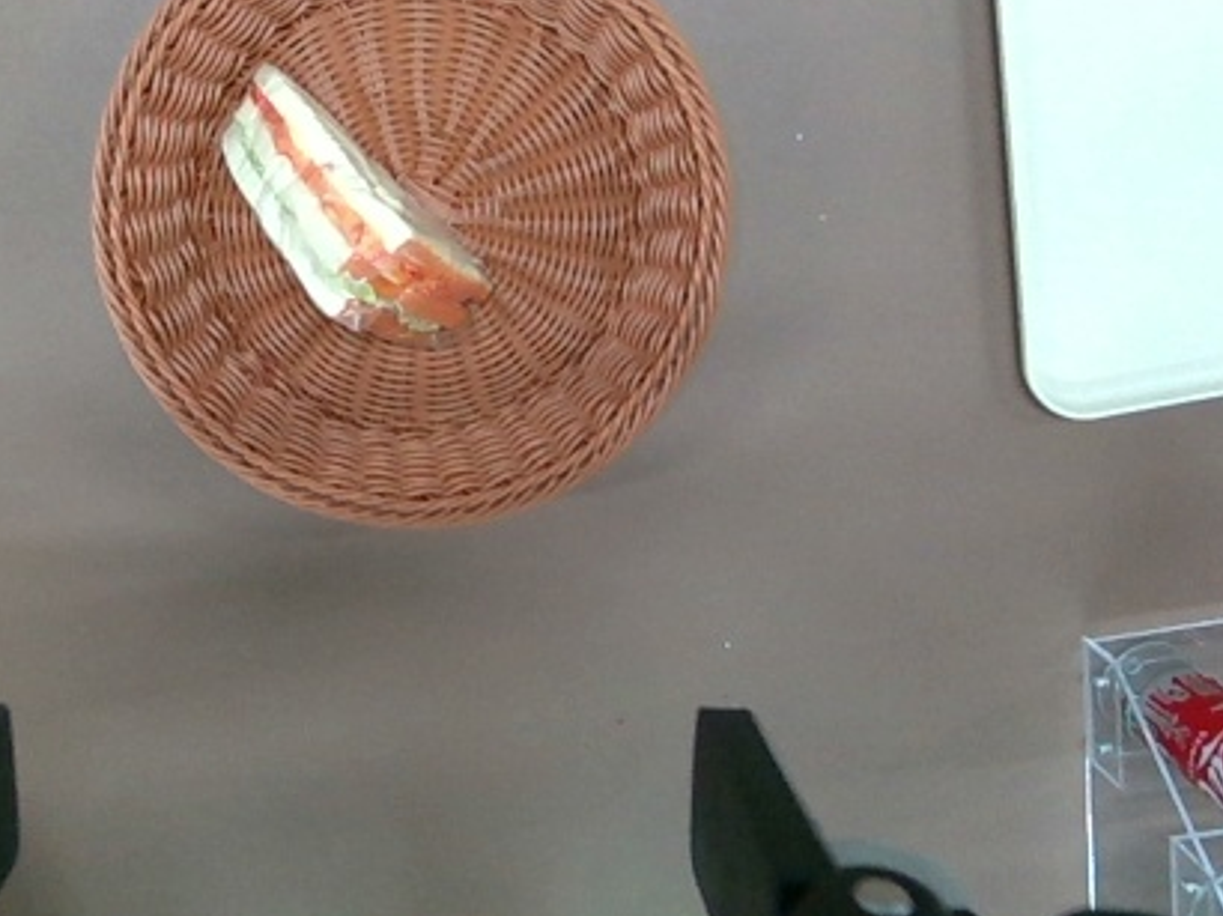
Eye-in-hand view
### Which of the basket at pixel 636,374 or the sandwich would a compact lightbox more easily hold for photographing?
the sandwich

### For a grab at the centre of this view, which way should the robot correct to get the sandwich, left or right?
left

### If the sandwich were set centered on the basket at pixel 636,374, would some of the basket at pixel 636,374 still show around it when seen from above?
yes

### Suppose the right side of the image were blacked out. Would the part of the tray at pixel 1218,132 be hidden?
yes

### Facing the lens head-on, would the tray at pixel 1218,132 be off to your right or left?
left

